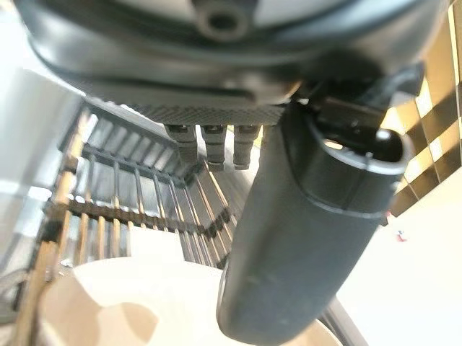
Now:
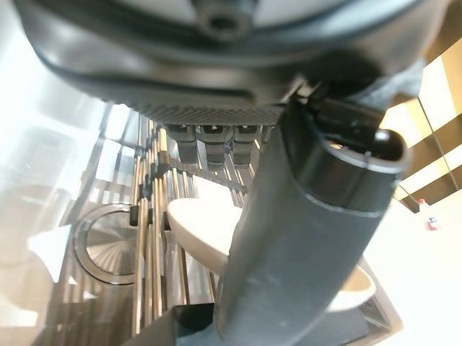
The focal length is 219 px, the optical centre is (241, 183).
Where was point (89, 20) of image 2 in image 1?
on the gripper
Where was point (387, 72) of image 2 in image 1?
on the gripper
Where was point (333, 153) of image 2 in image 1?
on the gripper
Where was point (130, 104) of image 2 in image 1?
on the gripper
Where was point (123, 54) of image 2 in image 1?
on the gripper
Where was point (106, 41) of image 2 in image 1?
on the gripper
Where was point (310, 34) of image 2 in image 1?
on the gripper
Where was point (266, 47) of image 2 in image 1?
on the gripper
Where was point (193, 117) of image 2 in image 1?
on the gripper
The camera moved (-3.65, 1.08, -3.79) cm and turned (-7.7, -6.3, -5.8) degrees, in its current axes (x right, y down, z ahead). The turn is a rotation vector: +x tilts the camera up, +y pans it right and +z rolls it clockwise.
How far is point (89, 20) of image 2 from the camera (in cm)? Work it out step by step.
In image 1: it moves with the camera, so can't triangulate
Depth ≈ 4.0 cm
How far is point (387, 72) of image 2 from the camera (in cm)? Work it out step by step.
In image 1: it moves with the camera, so can't triangulate
Depth ≈ 4.9 cm
